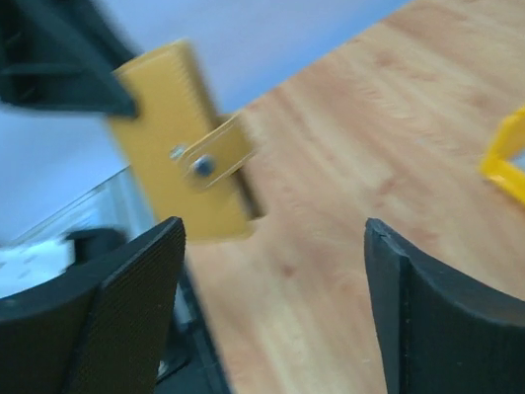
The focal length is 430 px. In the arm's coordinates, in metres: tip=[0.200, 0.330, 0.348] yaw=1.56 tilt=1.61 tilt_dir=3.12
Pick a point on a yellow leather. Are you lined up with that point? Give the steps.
Yellow leather: at (174, 126)
Where the gripper would land if lowered straight down: below the image
Offset right in the image ≈ -0.057 m
Offset up in the image ≈ 0.075 m
Image right, in the arm's axes = (cos(yaw), sin(yaw)) = (cos(1.56), sin(1.56)) = (0.011, 1.000)
Image up, in the arm's axes = (-sin(yaw), cos(yaw)) = (-1.000, 0.011)
Move = offset right × image right + offset up × image up = -0.057 × (0.011, 1.000) + 0.075 × (-1.000, 0.011) = (-0.076, -0.056) m
Target = tip + move = (0.200, 0.330) + (-0.076, -0.056) = (0.124, 0.274) m
Length of the move = √((-0.076)² + (-0.056)²) = 0.094 m
Lined up (within 0.02 m)? 0.094 ≥ 0.02, so no
